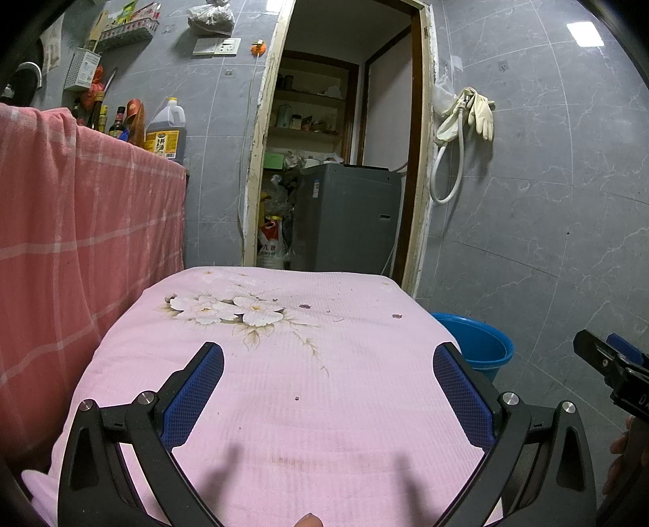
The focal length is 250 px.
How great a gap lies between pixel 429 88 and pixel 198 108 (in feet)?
3.22

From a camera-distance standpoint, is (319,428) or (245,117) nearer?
(319,428)

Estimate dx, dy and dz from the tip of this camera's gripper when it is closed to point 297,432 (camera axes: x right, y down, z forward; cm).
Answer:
(-2.0, 7.6, 1.6)

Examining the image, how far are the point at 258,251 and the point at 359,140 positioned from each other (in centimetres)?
126.5

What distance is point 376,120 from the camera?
1.65m

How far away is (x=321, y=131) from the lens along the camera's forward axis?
194.4cm

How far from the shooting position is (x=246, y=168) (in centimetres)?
75.2

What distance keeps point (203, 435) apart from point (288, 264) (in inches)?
68.18

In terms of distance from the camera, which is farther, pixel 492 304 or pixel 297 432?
pixel 492 304

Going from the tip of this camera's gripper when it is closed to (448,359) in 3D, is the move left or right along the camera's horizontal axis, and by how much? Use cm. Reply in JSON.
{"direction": "right", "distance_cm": 5.2}

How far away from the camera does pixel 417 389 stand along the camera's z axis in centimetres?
19.7

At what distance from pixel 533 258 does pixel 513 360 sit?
0.36m

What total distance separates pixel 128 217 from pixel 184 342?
253 millimetres

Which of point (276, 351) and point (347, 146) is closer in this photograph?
point (276, 351)

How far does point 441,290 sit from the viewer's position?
3.489 feet

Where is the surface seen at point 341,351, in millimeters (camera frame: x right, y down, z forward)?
(16, 80, 246)

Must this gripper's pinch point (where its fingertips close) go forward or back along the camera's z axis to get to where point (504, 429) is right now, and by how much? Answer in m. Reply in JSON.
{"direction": "back", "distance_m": 0.084}

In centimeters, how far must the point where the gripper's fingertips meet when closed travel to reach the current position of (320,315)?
18.2

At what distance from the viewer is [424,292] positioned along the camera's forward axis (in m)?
1.12

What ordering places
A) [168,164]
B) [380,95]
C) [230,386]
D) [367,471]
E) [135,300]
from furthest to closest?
1. [380,95]
2. [168,164]
3. [135,300]
4. [230,386]
5. [367,471]

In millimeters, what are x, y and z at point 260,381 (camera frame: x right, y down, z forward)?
(-56, 92, 192)

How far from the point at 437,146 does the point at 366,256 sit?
727mm

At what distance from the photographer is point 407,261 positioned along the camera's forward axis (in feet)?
3.62

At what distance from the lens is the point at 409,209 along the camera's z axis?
107.5 centimetres

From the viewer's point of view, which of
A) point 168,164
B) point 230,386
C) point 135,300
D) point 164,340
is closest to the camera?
point 230,386

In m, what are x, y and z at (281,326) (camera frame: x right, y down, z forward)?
(-0.051, 0.061, 0.278)

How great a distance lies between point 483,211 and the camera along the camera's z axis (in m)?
0.82
